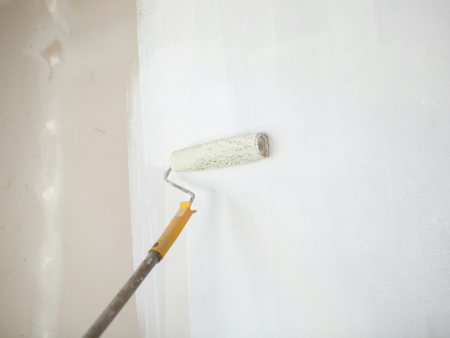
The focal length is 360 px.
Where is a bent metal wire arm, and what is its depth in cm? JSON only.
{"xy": [178, 186], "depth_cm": 83.7}
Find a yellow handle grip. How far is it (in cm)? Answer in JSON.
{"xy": [173, 229], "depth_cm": 75.3}
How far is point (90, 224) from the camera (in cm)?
99.5
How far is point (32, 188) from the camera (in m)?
1.068
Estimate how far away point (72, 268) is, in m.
1.009
